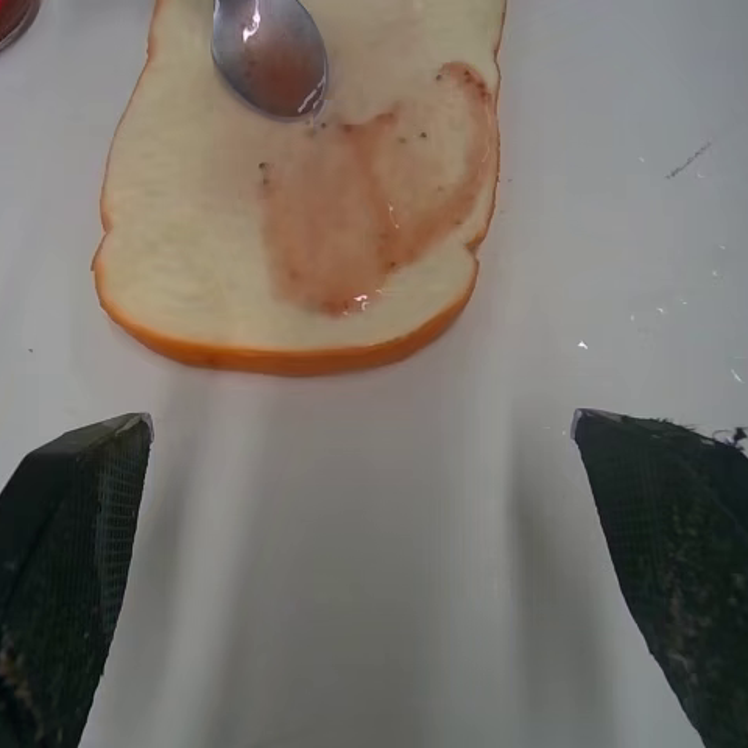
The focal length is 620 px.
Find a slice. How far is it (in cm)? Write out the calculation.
Position in the image: (273, 248)
Opposite edges: (106, 176), (494, 191)
Apparent span = √((494 − 106)² + (191 − 176)²) = 388 px
Physical span ≈ 10.1 cm
Depth = focal length × physical span / apparent span = 620 × 10.1 / 388 = 16.1 cm
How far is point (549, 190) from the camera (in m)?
0.158
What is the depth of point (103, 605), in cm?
8.0
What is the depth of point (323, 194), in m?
0.154
